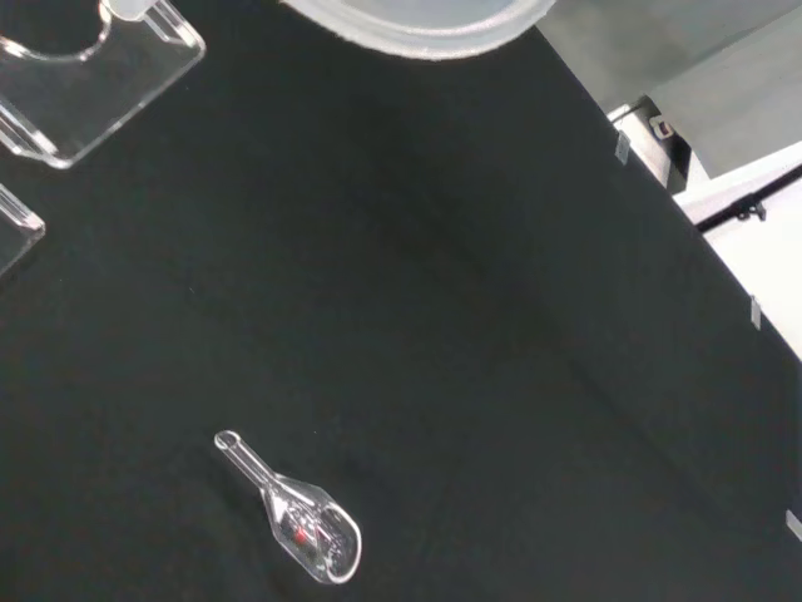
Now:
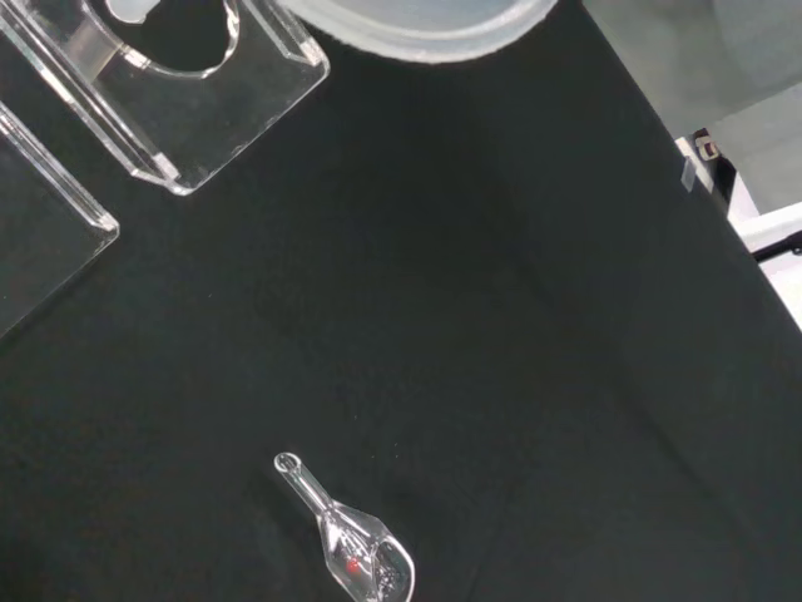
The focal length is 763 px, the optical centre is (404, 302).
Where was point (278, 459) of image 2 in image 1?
[218, 437]
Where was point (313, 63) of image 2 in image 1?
[189, 44]
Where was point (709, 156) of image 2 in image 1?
[664, 134]
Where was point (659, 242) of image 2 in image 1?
[597, 216]
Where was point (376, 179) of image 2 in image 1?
[305, 168]
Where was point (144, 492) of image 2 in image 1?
[84, 474]
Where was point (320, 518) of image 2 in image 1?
[263, 491]
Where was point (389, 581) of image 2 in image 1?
[337, 547]
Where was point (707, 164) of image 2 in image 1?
[662, 143]
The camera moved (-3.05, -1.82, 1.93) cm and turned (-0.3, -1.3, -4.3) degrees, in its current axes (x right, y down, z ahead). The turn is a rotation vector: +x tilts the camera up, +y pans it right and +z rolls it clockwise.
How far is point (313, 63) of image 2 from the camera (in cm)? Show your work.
Same point in image 1: (189, 44)
Lens distortion: small
Corrected for the turn = (189, 44) rotated by (0.3, 1.3, 4.3) degrees = (227, 26)
Parallax in x = 227 − 313 = -86 px
Pixels from centre = 227 − 404 = -177 px
Depth = (focal length × move right − pixels from centre × move ahead) / parallax = (763 × (-3.05) − (-177) × 1.93) / (-86) = (-2327.15 − (-341.61)) / (-86) = -1985.54 / (-86) = 23.1 cm
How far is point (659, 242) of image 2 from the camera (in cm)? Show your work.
Same point in image 1: (597, 216)
Lens distortion: small
Corrected for the turn = (597, 216) rotated by (0.3, 1.3, 4.3) degrees = (622, 227)
Parallax in x = 622 − 659 = -37 px
Pixels from centre = 622 − 404 = 218 px
Depth = (focal length × move right − pixels from centre × move ahead) / parallax = (763 × (-3.05) − 218 × 1.93) / (-37) = (-2327.15 − 420.74) / (-37) = -2747.89 / (-37) = 74.3 cm
